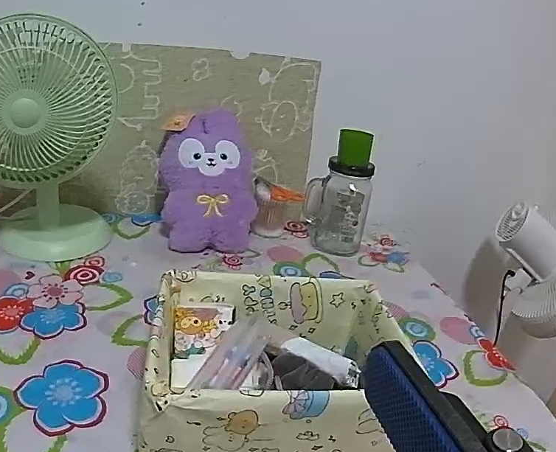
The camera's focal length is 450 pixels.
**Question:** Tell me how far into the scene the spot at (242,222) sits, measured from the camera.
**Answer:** Somewhere near 26 in.

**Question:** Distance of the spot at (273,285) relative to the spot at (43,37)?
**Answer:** I get 14 in.

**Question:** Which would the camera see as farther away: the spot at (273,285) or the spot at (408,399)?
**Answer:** The spot at (273,285) is more distant.

